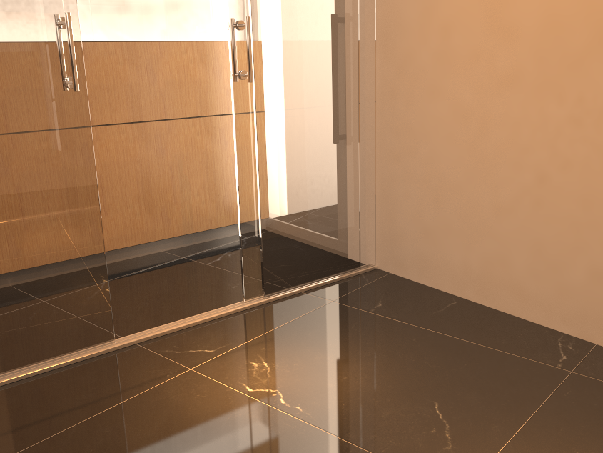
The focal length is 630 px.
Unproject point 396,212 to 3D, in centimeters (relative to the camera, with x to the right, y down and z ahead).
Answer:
(58, -9, 385)

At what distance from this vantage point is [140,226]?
4.38 metres

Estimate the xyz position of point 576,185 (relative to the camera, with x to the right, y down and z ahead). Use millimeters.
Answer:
(1271, -189, 2876)

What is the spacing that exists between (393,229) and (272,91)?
1.17 metres

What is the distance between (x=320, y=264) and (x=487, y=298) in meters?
0.98

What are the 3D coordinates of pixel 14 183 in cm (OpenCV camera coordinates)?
(-119, -18, 268)

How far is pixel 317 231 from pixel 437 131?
892 millimetres

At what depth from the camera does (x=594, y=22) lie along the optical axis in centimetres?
267

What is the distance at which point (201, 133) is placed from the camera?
4.52 meters

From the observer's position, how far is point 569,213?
293 centimetres

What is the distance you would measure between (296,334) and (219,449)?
3.19 ft

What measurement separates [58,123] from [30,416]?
47.4 inches

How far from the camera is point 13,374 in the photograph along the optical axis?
283 centimetres

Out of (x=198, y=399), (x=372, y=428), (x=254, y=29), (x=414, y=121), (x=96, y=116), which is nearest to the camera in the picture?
(x=372, y=428)

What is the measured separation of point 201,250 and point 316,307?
1.38 meters

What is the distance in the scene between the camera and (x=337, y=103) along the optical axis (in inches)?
143

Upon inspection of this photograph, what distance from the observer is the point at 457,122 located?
335 cm

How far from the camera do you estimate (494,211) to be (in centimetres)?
327

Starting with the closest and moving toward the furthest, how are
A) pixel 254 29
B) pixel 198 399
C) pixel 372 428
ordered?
pixel 372 428, pixel 198 399, pixel 254 29

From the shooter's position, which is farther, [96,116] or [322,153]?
[96,116]

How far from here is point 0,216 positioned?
2.67 metres

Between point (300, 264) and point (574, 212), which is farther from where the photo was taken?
point (300, 264)

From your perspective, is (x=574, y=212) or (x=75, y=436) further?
(x=574, y=212)
